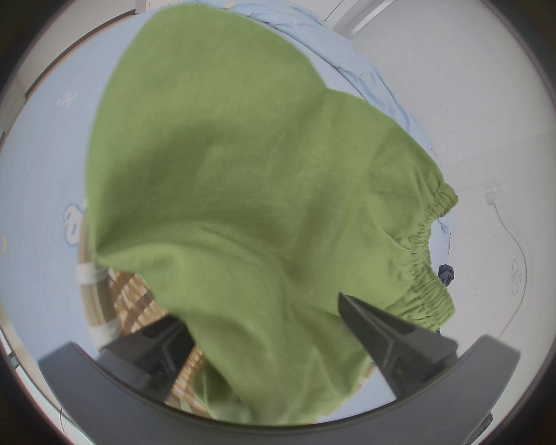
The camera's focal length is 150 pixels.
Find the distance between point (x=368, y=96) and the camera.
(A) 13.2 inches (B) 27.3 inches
(A)
